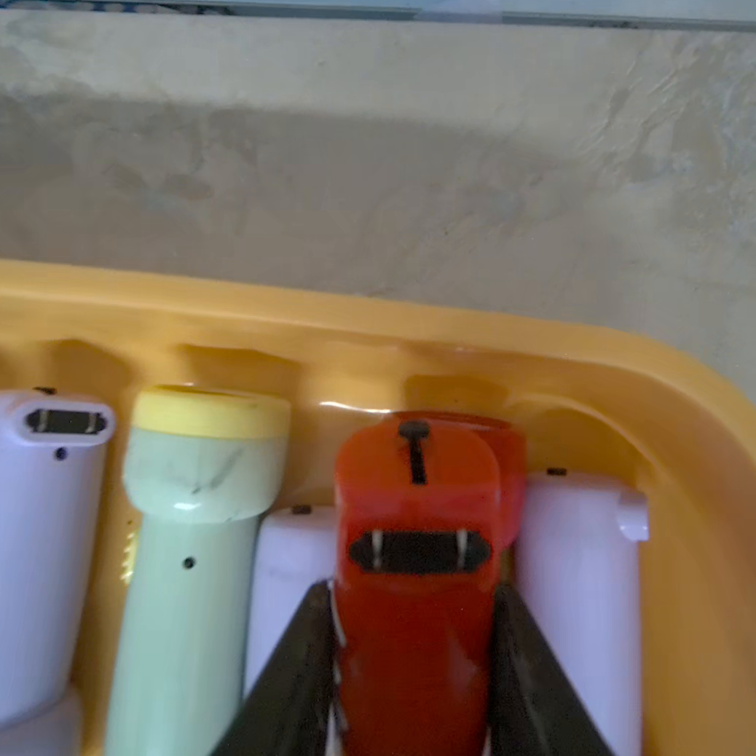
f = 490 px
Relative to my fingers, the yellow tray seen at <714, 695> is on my right.
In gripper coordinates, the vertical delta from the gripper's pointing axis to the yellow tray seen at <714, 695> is 4.9 centimetres down.
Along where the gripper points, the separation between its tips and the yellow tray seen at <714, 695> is 1.5 centimetres.
